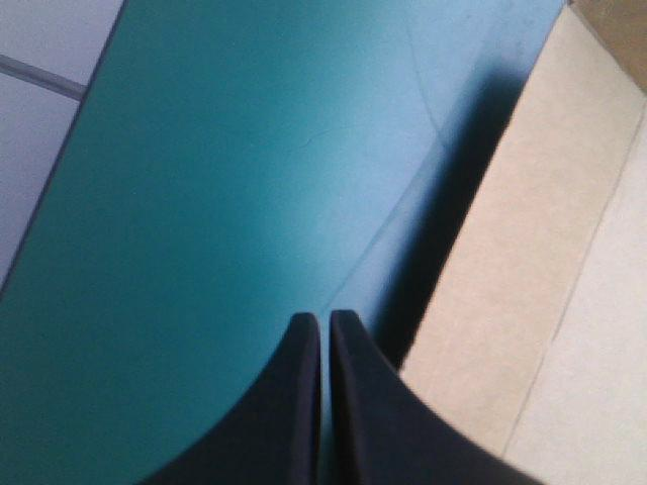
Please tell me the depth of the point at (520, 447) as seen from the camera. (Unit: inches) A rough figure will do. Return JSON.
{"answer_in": 11}
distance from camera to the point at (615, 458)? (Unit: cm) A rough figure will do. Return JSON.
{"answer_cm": 29}
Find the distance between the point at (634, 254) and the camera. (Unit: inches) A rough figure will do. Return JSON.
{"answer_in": 12}
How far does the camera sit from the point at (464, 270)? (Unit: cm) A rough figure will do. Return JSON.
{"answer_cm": 25}
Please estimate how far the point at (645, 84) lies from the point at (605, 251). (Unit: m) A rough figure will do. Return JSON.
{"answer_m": 0.10}
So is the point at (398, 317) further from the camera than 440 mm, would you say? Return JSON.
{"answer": false}
